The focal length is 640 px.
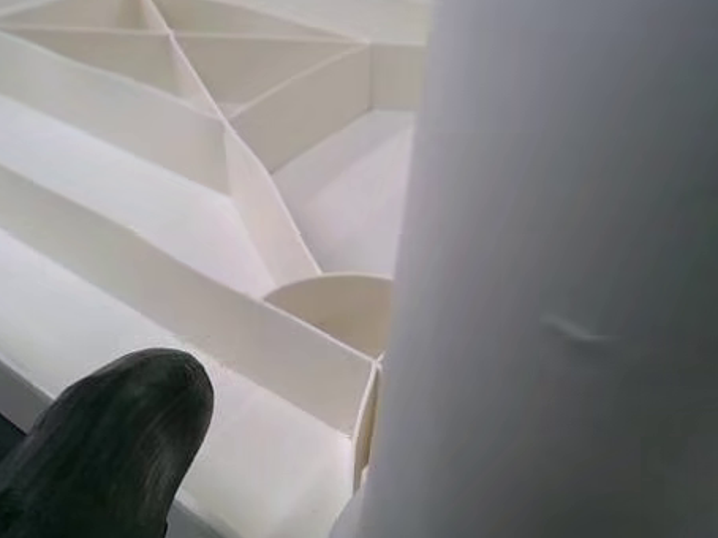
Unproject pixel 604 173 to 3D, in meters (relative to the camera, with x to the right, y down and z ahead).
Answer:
(0.021, -0.008, 0.056)

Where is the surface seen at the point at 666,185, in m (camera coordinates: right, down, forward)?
(0.025, -0.007, 0.053)

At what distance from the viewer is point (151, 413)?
7.4 centimetres

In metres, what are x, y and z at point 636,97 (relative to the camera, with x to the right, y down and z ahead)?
(0.022, -0.014, 0.053)

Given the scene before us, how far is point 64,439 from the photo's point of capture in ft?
0.21

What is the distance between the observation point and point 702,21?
4.9 cm

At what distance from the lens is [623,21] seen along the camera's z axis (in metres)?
0.05

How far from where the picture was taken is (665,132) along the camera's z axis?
0.172ft

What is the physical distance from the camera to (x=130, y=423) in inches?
2.78

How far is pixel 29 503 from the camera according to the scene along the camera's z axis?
0.06 metres

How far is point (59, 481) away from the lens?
2.38 inches

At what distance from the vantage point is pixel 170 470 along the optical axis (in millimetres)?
75
